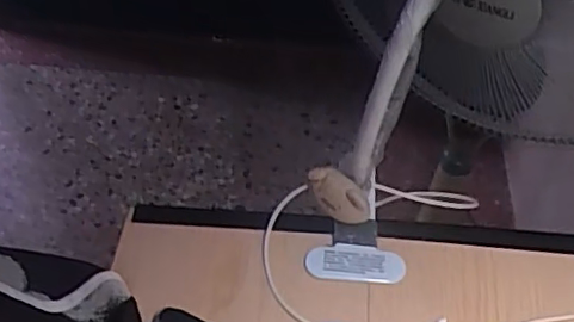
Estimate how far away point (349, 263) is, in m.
0.500
